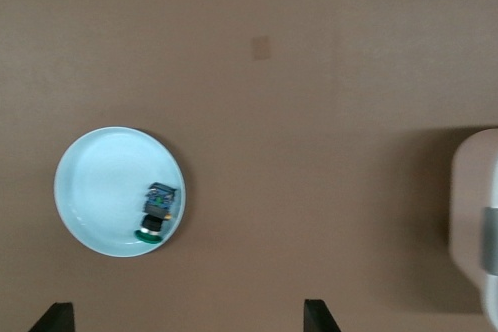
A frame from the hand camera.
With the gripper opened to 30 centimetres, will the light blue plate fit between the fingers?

yes

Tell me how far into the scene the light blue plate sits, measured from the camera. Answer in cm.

54.9

